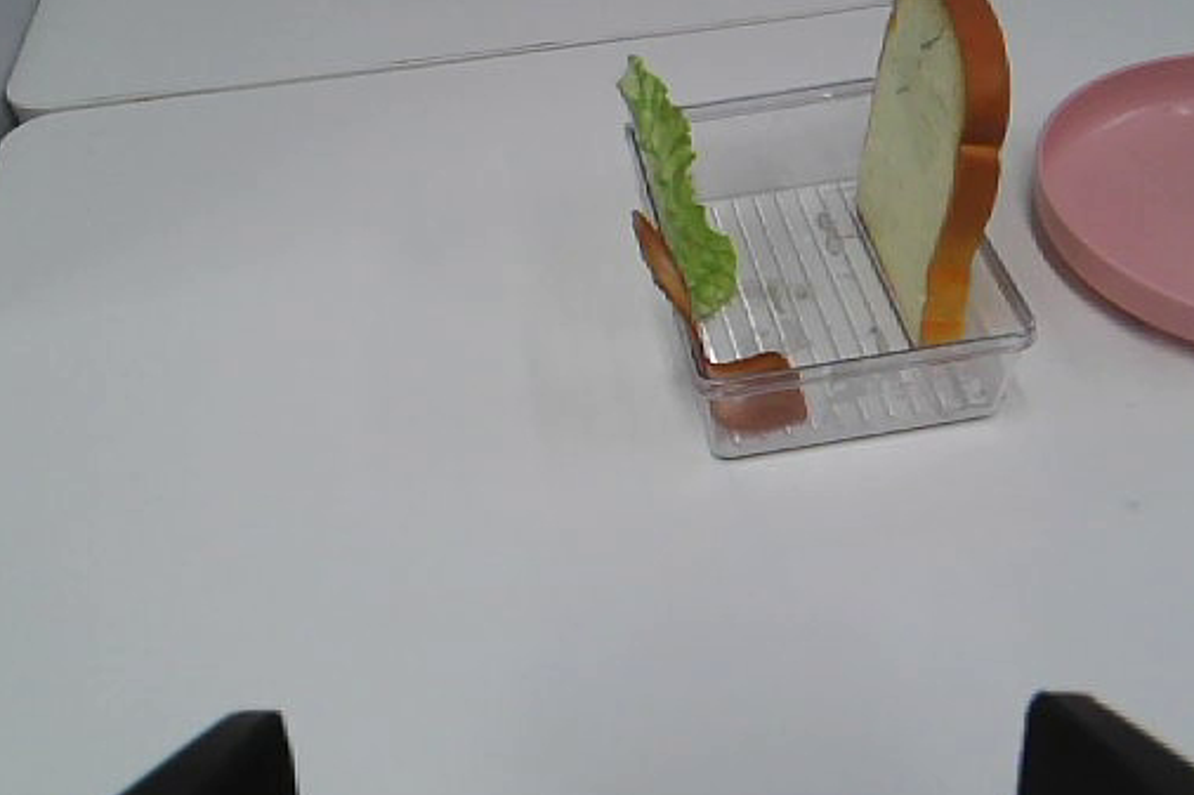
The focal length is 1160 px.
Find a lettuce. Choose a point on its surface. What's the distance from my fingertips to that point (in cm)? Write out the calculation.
Where the fingertips would meet: pixel (648, 783), depth ≈ 12.1 cm
Lettuce: pixel (704, 251), depth ≈ 51.2 cm
Forward = object depth − fingertip depth = 51.2 − 12.1 = 39.1 cm
Right of the fingertips ≈ 2.4 cm
Down from the fingertips ≈ -13.1 cm
Straight-line distance = √(forward² + right² + down²) = √(39.1² + 2.4² + (-13.1)²) = 41.3 cm
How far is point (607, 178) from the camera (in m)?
0.605
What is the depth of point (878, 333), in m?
0.520
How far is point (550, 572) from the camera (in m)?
0.442
